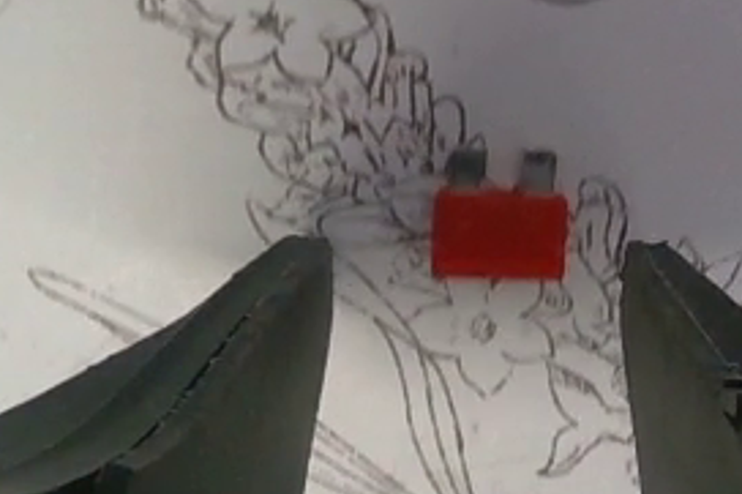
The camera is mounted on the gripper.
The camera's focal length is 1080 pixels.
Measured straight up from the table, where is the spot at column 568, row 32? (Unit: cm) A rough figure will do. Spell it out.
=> zero centimetres
